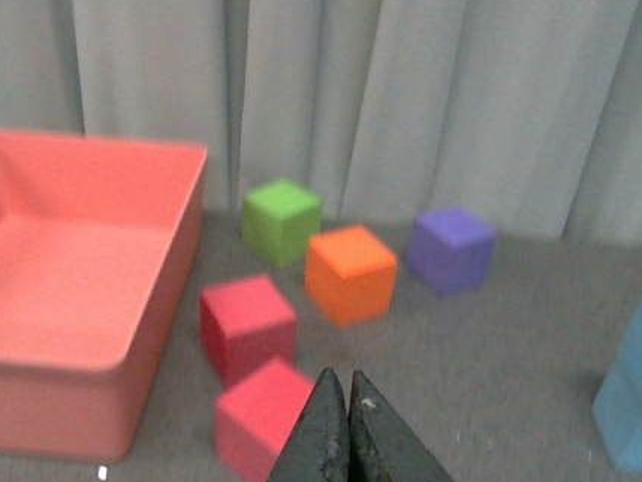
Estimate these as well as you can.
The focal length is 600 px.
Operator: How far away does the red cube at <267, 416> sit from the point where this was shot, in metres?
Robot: 0.369
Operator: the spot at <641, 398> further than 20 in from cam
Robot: Nope
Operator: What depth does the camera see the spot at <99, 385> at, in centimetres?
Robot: 33.9
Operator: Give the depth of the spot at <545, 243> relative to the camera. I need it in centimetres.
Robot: 72.5
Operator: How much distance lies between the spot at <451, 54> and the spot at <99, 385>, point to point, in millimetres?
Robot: 470
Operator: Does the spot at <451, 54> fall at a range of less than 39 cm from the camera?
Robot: Nope
